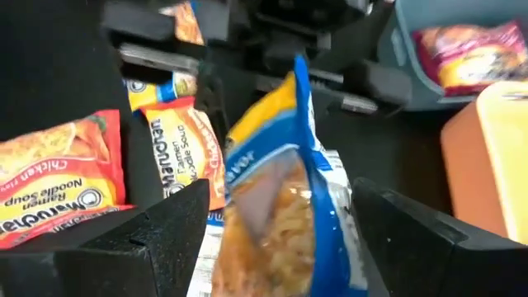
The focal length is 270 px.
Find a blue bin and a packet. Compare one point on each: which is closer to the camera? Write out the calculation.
Blue bin: at (418, 15), depth ≈ 35.8 cm
Packet: at (61, 172), depth ≈ 26.3 cm
Compare the depths: 26.3 < 35.8
Closer: packet
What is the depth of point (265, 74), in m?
0.15
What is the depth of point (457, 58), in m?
0.33
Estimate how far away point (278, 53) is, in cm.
14.8
